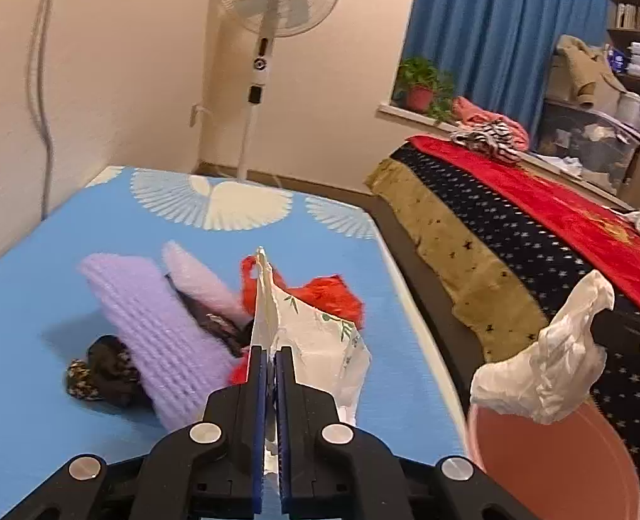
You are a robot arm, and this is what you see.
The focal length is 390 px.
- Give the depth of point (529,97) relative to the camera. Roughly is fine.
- Approximately 7 feet
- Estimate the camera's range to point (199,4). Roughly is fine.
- Approximately 3 feet
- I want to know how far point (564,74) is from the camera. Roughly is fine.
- Approximately 6 feet
